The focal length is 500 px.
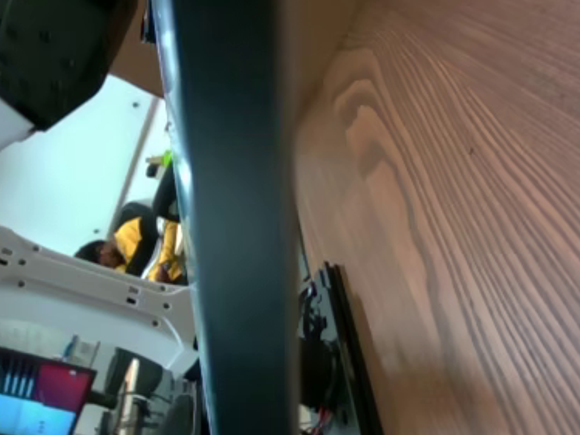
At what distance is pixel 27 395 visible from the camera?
1.516 m

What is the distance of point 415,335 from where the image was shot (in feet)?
1.427

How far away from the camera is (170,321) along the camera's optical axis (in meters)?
0.409

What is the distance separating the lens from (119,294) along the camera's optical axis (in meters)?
0.403

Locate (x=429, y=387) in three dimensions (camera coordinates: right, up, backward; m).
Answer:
(0.105, -0.131, -0.400)

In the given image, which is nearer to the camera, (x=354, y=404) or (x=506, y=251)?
(x=506, y=251)

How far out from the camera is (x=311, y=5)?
2.575 ft

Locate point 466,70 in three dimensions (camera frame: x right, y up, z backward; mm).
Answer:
(161, 136, -496)

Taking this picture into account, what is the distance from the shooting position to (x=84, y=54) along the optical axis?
22.5 centimetres

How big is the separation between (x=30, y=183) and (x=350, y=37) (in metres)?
2.380

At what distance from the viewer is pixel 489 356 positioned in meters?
0.358

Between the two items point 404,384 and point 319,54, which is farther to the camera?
point 319,54

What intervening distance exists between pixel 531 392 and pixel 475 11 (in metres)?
0.359

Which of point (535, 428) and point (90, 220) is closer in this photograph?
point (535, 428)

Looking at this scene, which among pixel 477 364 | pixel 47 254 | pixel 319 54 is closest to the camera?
pixel 477 364

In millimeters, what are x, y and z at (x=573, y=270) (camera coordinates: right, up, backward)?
(168, -32, -325)

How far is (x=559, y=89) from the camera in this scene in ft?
1.261

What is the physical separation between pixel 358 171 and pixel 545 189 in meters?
0.286

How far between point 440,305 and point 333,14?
0.542 metres

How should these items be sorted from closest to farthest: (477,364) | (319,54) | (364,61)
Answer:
(477,364)
(364,61)
(319,54)

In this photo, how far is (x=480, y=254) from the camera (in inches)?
15.68

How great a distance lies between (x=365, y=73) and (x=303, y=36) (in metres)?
0.164

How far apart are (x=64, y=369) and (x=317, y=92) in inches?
46.38
